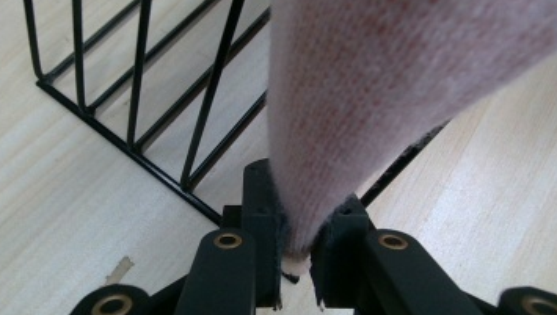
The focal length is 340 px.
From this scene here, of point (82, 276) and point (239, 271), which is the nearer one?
point (239, 271)

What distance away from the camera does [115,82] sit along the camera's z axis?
0.174m

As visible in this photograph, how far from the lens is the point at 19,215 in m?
0.148

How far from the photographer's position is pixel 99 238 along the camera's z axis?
148mm

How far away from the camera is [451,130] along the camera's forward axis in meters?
0.190

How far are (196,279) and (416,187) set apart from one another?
144 mm

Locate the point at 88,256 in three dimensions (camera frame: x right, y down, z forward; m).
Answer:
(-0.085, 0.044, 0.145)

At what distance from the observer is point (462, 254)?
166 millimetres

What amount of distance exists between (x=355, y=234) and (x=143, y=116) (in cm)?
13.4

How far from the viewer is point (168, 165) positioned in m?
0.164

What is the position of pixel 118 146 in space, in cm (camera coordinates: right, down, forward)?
(-7.9, -0.5, 16.3)

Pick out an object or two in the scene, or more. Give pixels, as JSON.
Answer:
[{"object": "fabric", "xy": [399, 80]}]

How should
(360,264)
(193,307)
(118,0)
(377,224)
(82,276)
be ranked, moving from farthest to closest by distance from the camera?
(118,0) > (377,224) > (82,276) > (360,264) > (193,307)

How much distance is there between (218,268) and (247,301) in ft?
0.035

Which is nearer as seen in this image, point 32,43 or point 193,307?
point 193,307

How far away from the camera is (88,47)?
0.182m

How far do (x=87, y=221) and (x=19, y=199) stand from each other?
0.111ft

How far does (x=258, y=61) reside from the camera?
0.628 feet
